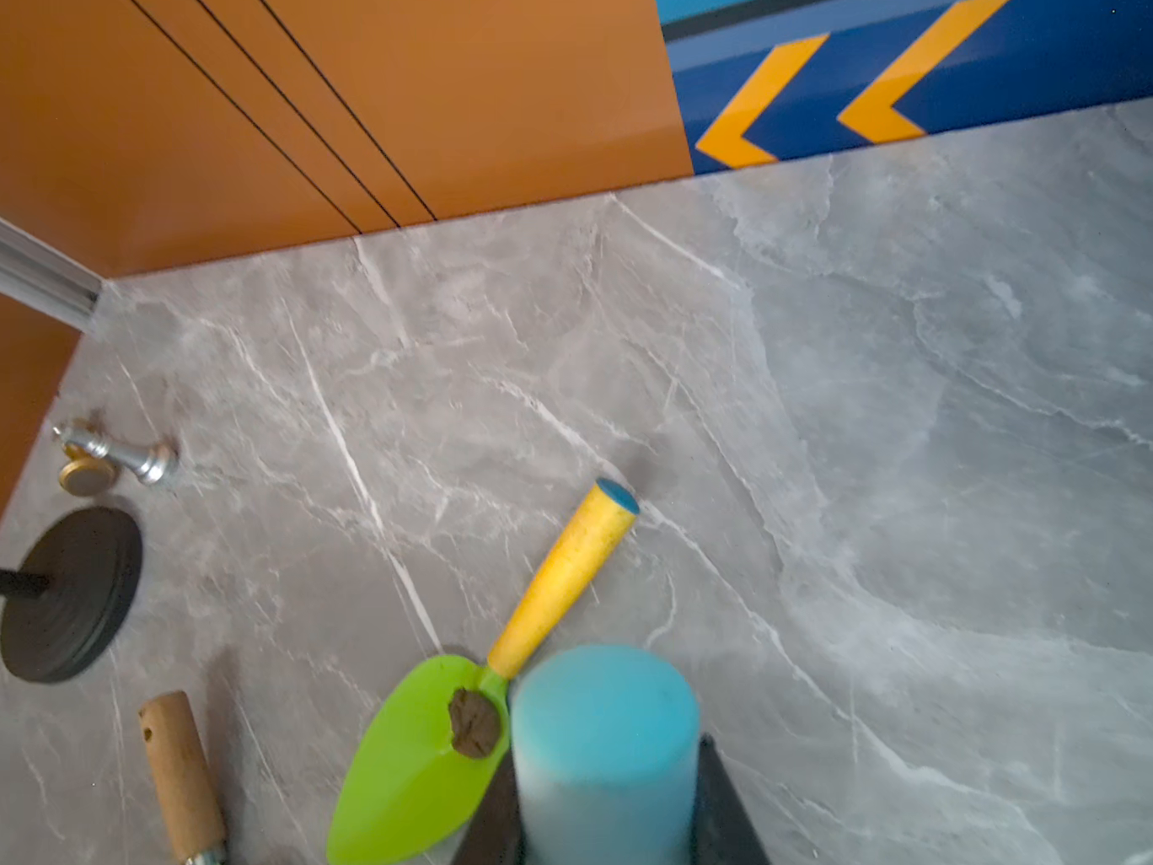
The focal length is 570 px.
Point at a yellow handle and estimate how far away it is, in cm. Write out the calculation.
Location: (605, 517)
Edges: (495, 671), (624, 488)
Apparent size = √((624 − 495)² + (671 − 488)²) = 224 px
Actual size ≈ 10.3 cm
Distance = focal length × actual size / apparent size = 570 × 10.3 / 224 = 26.2 cm
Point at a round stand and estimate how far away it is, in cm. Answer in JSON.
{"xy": [60, 629], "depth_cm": 37.6}
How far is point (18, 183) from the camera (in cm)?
45.1
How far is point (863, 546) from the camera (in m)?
0.252
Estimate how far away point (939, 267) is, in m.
0.283
